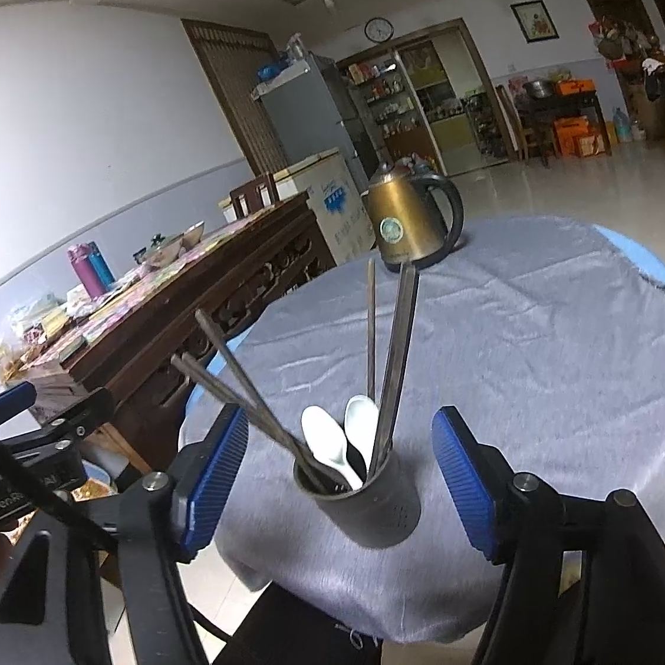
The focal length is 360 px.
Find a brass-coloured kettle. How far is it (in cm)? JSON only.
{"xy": [404, 213], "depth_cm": 69.9}
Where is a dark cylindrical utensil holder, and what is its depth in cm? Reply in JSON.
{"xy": [378, 514], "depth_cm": 24.1}
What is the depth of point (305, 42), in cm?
370.4
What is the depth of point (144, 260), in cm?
104.8
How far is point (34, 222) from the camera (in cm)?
113.5
